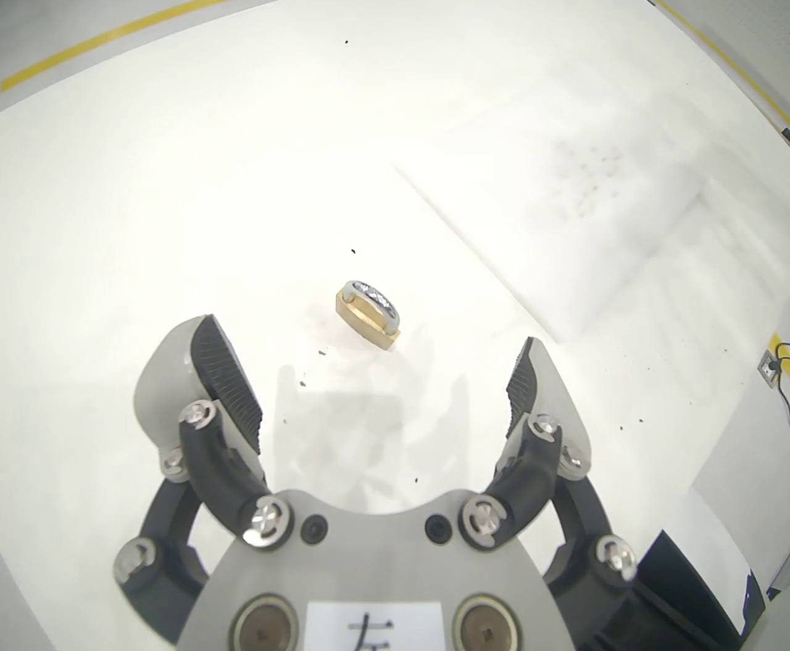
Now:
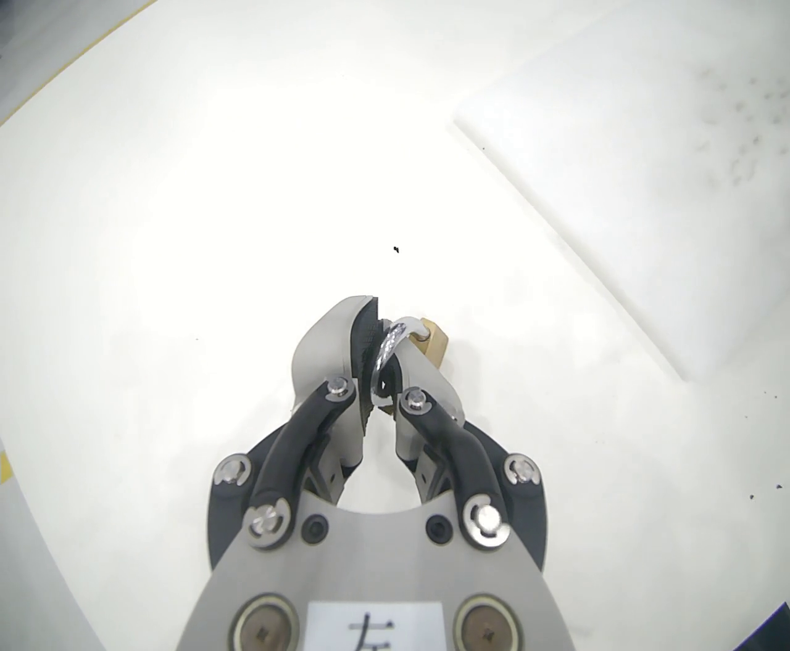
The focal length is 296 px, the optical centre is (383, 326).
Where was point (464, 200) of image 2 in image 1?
[402, 219]
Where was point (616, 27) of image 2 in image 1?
[502, 112]
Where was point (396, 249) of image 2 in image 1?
[352, 250]
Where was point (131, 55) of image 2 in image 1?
[120, 82]
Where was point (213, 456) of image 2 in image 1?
hidden
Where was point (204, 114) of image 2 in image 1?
[191, 139]
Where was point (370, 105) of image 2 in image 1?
[331, 149]
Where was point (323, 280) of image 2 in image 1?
[295, 272]
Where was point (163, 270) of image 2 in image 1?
[146, 260]
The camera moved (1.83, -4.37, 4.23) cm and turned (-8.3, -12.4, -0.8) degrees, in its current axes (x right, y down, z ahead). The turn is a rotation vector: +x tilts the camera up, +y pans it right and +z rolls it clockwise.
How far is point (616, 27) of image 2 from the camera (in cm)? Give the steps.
Same point in image 1: (502, 112)
Lens distortion: too large to triangulate
Depth ~ 17.0 cm
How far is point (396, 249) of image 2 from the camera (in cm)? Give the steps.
Same point in image 1: (352, 250)
Lens distortion: small
Corrected for the turn = (352, 250) rotated by (8.3, 12.4, 0.8) degrees = (418, 202)
Parallax in y = 202 - 249 = -47 px
Pixels from centre = 202 - 326 = -124 px
Depth = (focal length * move down - pixels from centre * move ahead) / parallax = (296 * (-4.37) - (-124) * 4.23) / (-47) = (-1293.52 - (-524.52)) / (-47) = -769 / (-47) = 16.4 cm
